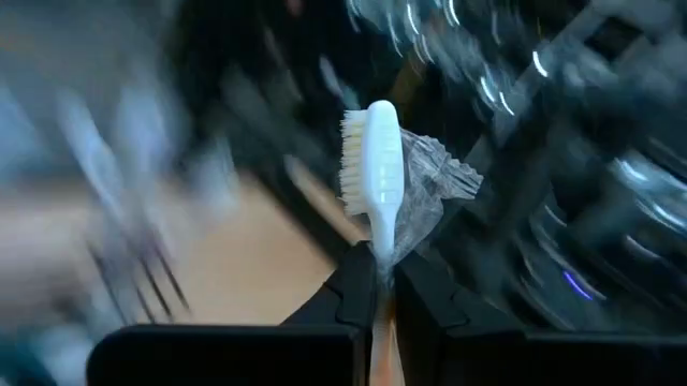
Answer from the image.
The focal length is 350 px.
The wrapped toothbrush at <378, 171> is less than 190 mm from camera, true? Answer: Yes.
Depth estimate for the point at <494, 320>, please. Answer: 61 mm.
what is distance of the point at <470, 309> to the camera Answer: 65 mm.
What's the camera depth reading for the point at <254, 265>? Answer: 443 mm.
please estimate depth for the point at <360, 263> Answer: 87 mm.
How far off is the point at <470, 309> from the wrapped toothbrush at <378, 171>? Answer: 43 mm.
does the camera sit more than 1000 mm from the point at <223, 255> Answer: No.
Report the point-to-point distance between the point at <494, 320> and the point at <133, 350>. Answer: 55 mm.
